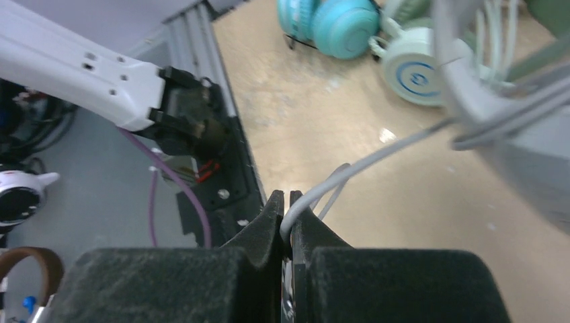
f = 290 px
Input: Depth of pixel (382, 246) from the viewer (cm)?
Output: 34.1
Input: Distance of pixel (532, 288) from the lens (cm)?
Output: 28.6
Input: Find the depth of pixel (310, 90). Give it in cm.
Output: 42.6
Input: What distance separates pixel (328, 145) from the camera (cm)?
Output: 39.5
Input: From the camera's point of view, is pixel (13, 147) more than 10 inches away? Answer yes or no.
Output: Yes.
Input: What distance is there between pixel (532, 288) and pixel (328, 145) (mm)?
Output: 264
